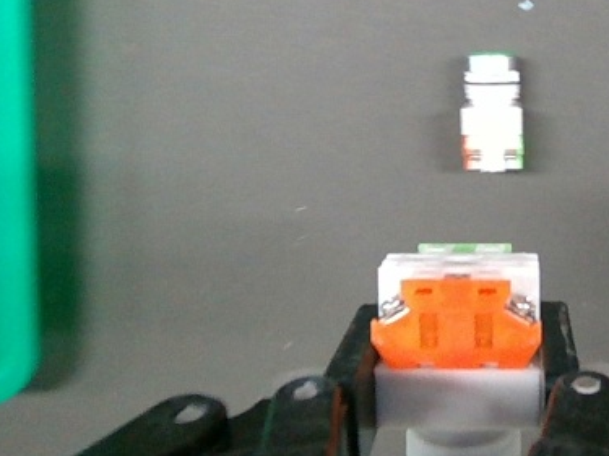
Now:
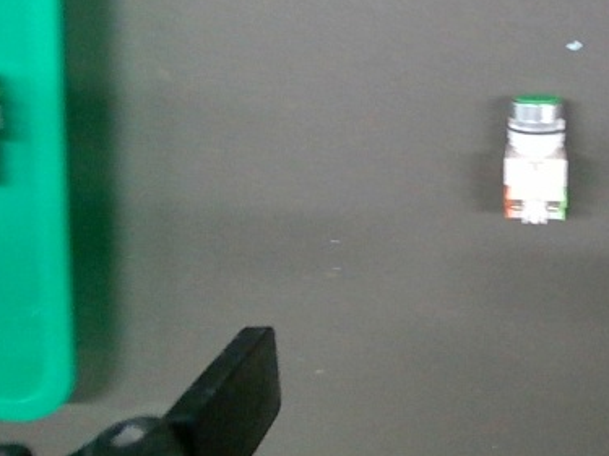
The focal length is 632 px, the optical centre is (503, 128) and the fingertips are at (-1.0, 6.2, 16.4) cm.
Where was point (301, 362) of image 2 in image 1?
[269, 337]
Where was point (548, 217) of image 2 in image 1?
[507, 166]
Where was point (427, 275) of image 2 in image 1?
[392, 236]
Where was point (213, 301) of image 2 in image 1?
[180, 276]
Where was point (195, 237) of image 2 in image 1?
[162, 212]
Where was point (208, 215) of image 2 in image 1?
[174, 188]
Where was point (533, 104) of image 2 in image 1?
[487, 55]
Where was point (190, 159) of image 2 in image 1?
[156, 132]
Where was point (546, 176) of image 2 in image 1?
[503, 123]
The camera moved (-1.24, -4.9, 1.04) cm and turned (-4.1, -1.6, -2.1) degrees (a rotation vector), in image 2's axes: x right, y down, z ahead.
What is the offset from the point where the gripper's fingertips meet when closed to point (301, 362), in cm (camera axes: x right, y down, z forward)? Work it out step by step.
In image 1: (269, 337)
Lens distortion: small
With the camera's turn undone = (269, 337) rotated by (4.1, 1.6, 2.1) degrees = (287, 278)
Parallax in y = 278 − 362 = -84 px
Pixels from centre = 278 − 128 = 150 px
Depth = (focal length × move down − pixels from centre × move ahead) ÷ parallax = (632 × (-4.9) − 150 × 1.04) ÷ (-84) = (-3096.8 − 156) ÷ (-84) = -3252.8 ÷ (-84) = 38.7 cm
Right of the camera ≈ -12.5 cm
Down from the camera ≈ 14.5 cm
Offset = (right, down, depth) − fingertips = (-12.5, 14.5, 38.7) − (-1.0, 6.2, 16.4) = (-11.5, 8.3, 22.3) cm
Between the fingers? no
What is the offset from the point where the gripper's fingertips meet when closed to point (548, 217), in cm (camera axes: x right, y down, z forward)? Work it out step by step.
In image 1: (507, 166)
Lens distortion: small
With the camera's turn undone = (507, 166) rotated by (4.1, 1.6, 2.1) degrees = (524, 121)
Parallax in y = 121 − 217 = -96 px
Pixels from centre = 121 − 128 = -7 px
Depth = (focal length × move down − pixels from centre × move ahead) ÷ parallax = (632 × (-4.9) − (-7) × 1.04) ÷ (-96) = (-3096.8 − (-7.28)) ÷ (-96) = -3089.52 ÷ (-96) = 32.2 cm
Right of the camera = (x − centre x) × depth ÷ focal length = (548 − 503) × 32.2 ÷ 632 = 2.3 cm
Down from the camera = (y − centre y) × depth ÷ focal length = (217 − 128) × 32.2 ÷ 632 = 4.5 cm
Offset = (right, down, depth) − fingertips = (2.3, 4.5, 32.2) − (-1.0, 6.2, 16.4) = (3.3, -1.7, 15.8) cm
Between the fingers? no
